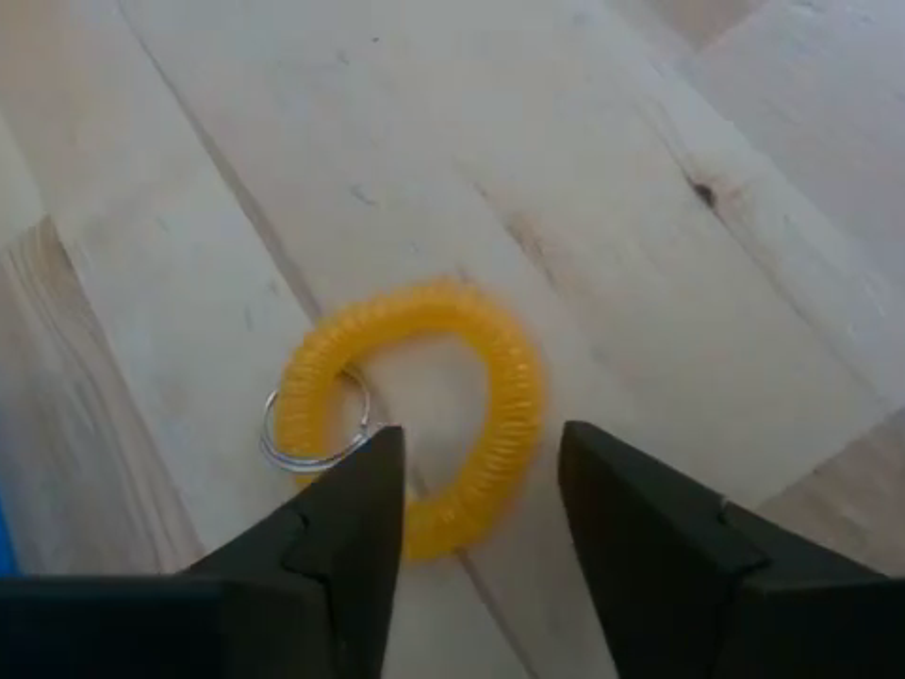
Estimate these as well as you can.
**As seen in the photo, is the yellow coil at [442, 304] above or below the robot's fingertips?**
above

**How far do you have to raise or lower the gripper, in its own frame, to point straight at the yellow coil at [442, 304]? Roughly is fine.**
up 2 cm

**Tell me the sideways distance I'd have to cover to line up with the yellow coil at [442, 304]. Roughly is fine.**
left 1 cm

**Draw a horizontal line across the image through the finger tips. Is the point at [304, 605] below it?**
yes

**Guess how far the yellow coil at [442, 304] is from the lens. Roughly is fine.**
roughly 11 cm

